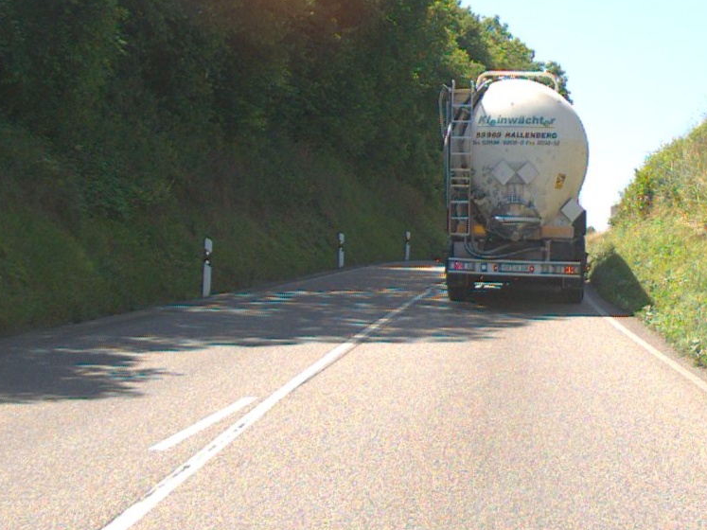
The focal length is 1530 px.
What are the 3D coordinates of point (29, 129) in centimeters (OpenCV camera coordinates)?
(-575, -232, 2835)

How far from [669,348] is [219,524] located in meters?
12.4

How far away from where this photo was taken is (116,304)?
25.3 metres

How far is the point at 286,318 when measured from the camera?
23.7 m

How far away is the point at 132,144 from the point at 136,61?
3.54 meters

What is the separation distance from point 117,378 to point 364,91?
1815 inches

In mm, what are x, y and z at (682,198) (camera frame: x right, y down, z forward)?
(7002, -1347, 32014)

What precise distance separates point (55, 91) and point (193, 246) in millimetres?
4484

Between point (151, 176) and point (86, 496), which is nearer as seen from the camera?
point (86, 496)

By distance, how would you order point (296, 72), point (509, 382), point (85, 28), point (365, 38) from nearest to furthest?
point (509, 382), point (85, 28), point (296, 72), point (365, 38)

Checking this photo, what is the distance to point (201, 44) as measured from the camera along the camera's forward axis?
36.9m

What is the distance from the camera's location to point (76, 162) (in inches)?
1143

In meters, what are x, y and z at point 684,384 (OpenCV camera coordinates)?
(3.35, 1.16, 15.30)

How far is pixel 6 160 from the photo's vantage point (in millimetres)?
25989

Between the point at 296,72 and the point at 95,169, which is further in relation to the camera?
the point at 296,72

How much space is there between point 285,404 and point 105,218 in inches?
605

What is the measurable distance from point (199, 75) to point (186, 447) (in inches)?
1050

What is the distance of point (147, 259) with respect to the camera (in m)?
28.6

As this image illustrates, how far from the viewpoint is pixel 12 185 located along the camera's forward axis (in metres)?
24.9

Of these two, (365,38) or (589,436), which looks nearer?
(589,436)

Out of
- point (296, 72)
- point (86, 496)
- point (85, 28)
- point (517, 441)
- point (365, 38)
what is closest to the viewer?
point (86, 496)

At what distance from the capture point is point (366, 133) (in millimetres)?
64073

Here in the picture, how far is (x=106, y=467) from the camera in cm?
1001
